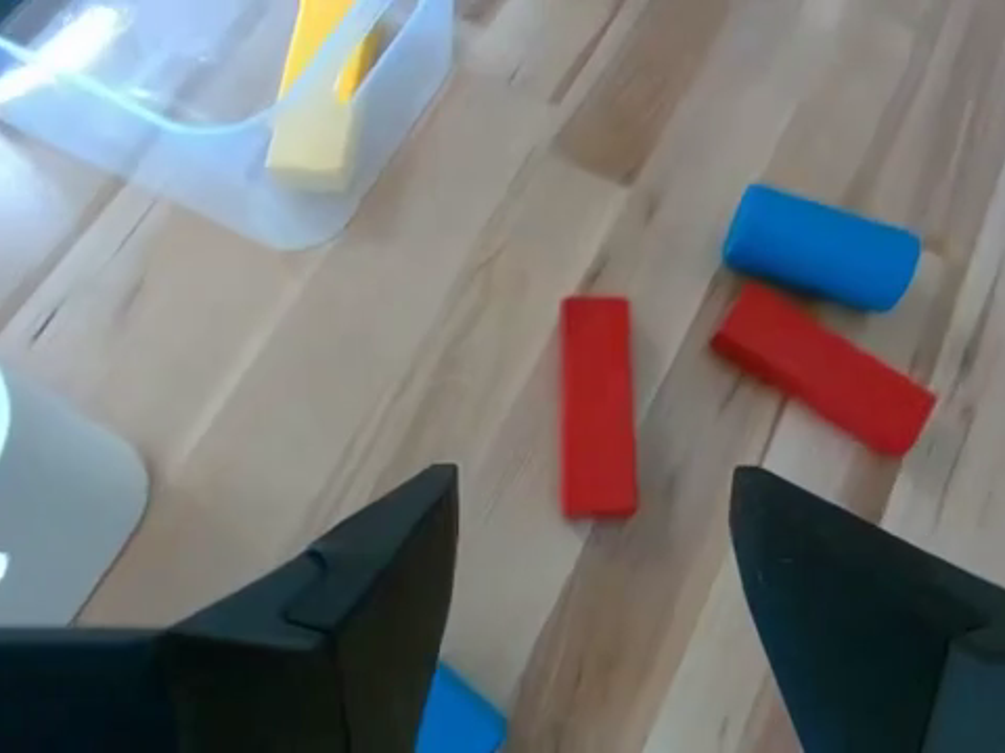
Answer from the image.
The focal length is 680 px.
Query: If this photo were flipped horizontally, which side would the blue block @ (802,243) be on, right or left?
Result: left
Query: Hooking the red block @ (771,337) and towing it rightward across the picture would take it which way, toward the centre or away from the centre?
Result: away from the centre
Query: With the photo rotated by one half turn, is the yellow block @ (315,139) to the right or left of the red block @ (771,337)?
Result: right
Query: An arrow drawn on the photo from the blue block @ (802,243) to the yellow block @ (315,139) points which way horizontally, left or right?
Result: left
